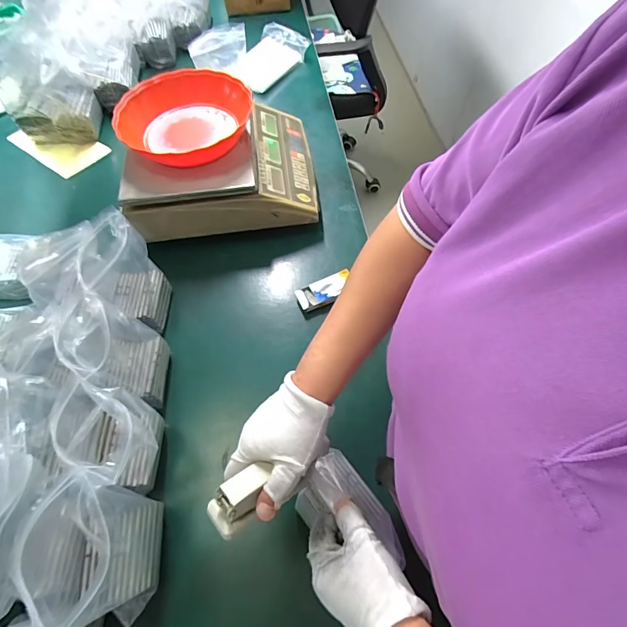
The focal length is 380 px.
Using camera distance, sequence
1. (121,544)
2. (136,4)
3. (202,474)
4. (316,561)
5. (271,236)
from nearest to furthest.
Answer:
(316,561), (121,544), (202,474), (271,236), (136,4)

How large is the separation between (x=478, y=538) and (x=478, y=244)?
0.157 metres

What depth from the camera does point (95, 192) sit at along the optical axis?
2.527ft

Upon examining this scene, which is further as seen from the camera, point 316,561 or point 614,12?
point 316,561

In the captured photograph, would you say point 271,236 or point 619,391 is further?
point 271,236

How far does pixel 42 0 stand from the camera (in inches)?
34.51

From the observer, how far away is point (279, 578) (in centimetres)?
42.7

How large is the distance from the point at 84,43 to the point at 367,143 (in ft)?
4.098

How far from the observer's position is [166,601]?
41.1cm

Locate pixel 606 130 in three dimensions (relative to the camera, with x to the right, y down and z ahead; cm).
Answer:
(13.4, -8.4, 17.5)

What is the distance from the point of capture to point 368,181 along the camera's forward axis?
1.700m

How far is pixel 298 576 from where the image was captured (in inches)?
16.83

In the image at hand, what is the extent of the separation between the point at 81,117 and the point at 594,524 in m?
0.970

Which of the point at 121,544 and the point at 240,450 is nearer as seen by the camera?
the point at 240,450

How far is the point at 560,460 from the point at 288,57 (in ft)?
3.517

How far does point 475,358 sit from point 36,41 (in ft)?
3.355

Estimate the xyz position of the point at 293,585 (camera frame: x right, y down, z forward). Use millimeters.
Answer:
(-23, 301, 425)

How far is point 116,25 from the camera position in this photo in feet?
2.837

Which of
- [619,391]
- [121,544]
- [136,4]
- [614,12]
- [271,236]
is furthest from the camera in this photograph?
[136,4]

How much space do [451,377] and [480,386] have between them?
0.059 ft

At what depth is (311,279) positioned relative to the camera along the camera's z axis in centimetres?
61.5

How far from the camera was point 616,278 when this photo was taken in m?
0.161

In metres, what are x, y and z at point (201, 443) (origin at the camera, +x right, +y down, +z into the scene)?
(-0.147, 0.170, 0.504)
